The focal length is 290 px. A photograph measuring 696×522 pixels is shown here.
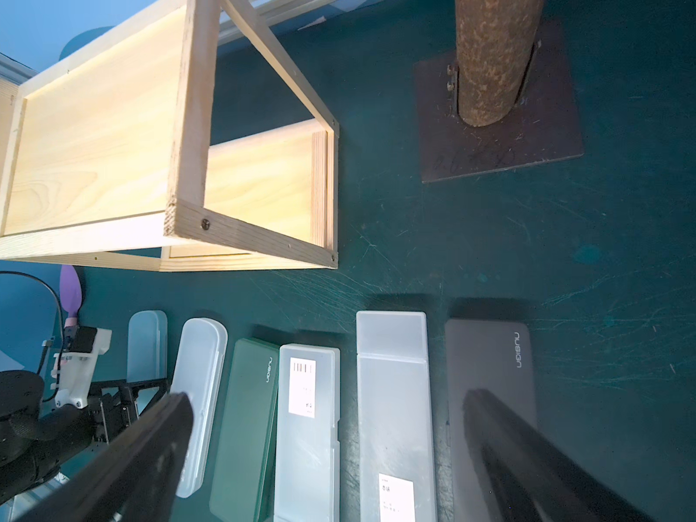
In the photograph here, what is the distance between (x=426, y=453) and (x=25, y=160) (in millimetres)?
473

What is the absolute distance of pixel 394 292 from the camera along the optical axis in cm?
33.7

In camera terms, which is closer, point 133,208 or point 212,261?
point 133,208

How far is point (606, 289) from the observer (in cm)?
27.6

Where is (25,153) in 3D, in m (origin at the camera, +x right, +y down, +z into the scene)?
(-0.325, -0.101, 0.259)

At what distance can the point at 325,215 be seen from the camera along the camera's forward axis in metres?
0.354

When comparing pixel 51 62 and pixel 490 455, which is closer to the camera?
pixel 490 455

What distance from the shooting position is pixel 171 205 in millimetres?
149

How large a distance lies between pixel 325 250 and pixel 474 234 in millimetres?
157

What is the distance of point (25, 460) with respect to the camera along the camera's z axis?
278mm

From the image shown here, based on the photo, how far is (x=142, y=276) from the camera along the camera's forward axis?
0.488 metres

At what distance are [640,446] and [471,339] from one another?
13.7cm

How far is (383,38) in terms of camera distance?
0.376 m

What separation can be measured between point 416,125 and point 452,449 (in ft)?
1.037

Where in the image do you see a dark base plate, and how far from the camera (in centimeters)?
(500, 135), 31.5 centimeters

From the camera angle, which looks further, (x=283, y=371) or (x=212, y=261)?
(x=212, y=261)

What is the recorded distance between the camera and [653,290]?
26.6cm

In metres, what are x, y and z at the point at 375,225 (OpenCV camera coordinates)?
(0.031, -0.040, 0.353)
